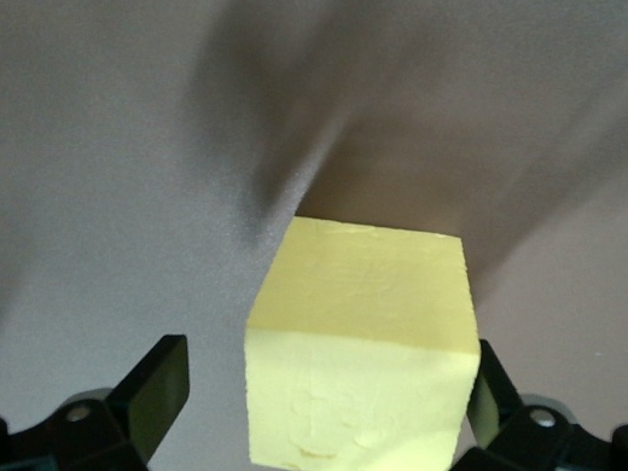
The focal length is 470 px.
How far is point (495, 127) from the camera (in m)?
0.152
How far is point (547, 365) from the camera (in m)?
0.193
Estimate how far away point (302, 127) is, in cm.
15.9
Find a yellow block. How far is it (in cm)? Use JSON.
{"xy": [361, 338], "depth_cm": 12.0}
